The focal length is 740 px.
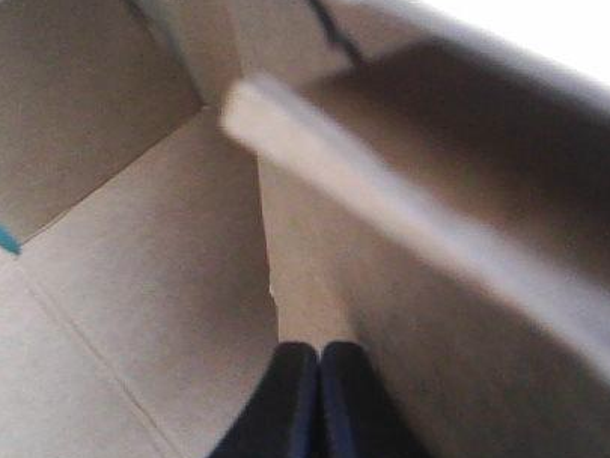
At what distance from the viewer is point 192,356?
0.872 feet

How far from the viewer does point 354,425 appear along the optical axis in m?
0.092

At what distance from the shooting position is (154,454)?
0.251 metres

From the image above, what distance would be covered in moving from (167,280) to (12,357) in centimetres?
6.3

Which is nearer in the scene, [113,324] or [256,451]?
[256,451]

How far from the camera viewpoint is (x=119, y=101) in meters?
0.308

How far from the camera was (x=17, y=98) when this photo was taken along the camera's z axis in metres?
0.282

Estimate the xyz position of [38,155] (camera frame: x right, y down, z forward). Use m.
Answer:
(-0.105, -0.029, 0.295)

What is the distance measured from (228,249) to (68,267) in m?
0.065

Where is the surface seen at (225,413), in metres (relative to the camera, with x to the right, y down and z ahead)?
(-0.027, 0.062, 0.253)

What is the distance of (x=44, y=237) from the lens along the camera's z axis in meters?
0.306

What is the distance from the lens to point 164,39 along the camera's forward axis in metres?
0.308

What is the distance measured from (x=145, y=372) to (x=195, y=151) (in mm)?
97

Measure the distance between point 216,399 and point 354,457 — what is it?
17.7cm

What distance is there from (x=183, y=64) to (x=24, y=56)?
0.215 feet

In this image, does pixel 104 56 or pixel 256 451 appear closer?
pixel 256 451

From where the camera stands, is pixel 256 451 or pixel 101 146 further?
pixel 101 146

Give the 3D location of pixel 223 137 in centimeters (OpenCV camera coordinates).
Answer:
(-3.5, -3.9, 31.7)

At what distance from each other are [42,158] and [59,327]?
6.8 cm

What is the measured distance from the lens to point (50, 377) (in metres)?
0.273

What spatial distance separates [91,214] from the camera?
0.308m
